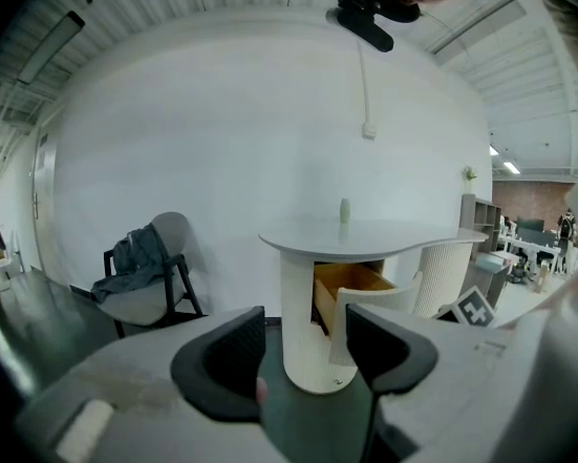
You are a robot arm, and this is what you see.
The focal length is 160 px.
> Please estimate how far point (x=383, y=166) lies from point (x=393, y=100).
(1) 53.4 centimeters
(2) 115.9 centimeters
1
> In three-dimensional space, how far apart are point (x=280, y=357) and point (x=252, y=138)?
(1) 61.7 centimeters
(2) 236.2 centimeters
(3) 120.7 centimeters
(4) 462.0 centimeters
3
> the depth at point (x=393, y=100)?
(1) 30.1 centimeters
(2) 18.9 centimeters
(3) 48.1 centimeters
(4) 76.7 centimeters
4
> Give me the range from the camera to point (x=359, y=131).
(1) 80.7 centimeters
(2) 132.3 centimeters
1
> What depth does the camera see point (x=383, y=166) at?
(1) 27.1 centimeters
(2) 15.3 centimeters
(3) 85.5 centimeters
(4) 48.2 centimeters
3
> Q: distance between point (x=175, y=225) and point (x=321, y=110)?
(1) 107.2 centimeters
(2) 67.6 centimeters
1
